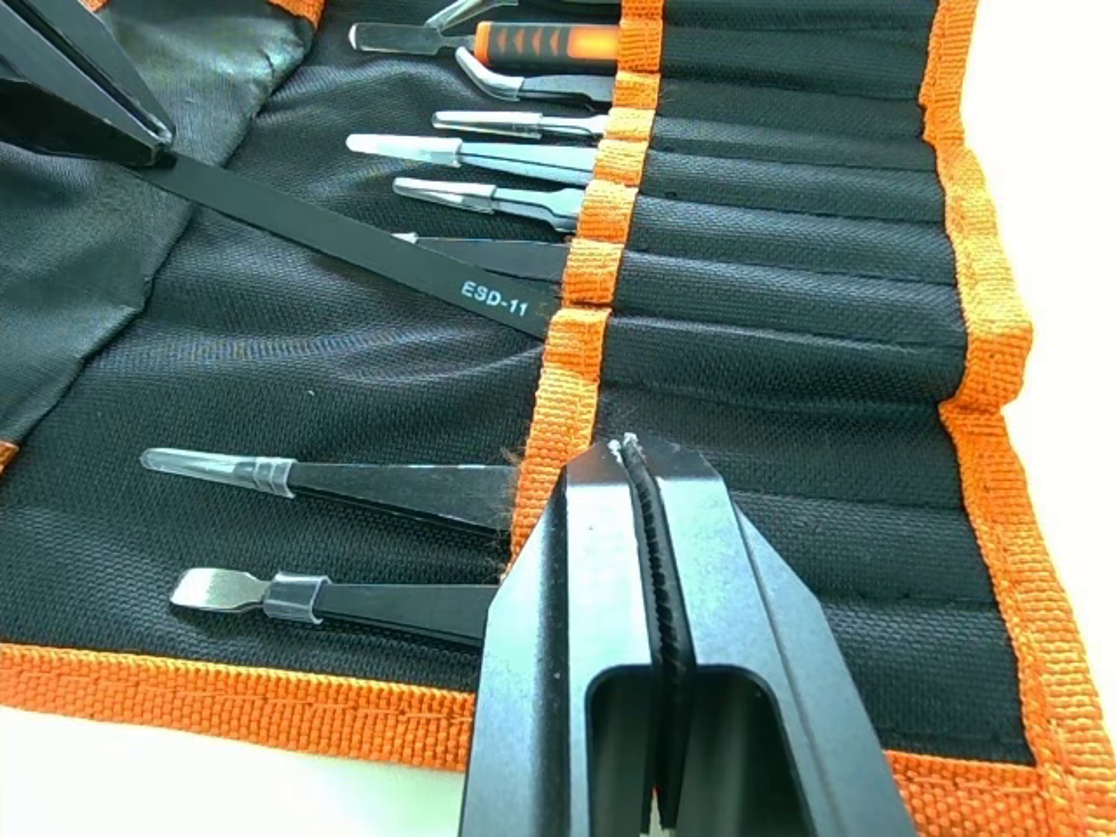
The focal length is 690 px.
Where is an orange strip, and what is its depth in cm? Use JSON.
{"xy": [1068, 740], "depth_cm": 8.4}
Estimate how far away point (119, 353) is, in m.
0.121
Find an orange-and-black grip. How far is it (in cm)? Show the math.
Location: (525, 47)
Endpoints: (475, 47), (616, 50)
Span in pixels = sqrt((616 - 475)**2 + (50 - 47)**2) = 141 px
Physical span ~ 3.3 cm
Distance from the camera = focal length * physical span / span in pixels = 690 * 3.3 / 141 = 16.1 cm
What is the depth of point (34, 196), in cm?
13.0
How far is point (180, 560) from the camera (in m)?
0.103
